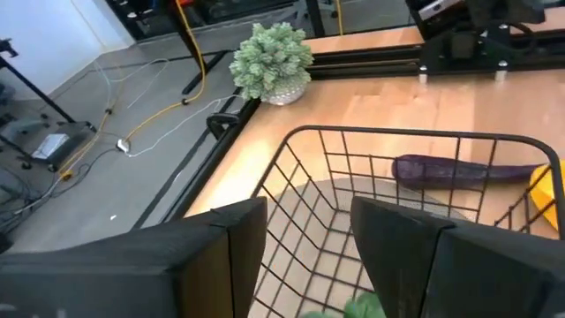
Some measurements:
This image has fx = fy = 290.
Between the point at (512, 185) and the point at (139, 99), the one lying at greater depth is the point at (139, 99).
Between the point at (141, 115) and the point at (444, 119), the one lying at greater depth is the point at (141, 115).
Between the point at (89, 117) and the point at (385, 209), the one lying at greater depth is the point at (89, 117).
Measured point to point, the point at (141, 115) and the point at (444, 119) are 264.6 centimeters apart.
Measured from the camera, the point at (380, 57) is 57.6 centimeters away.
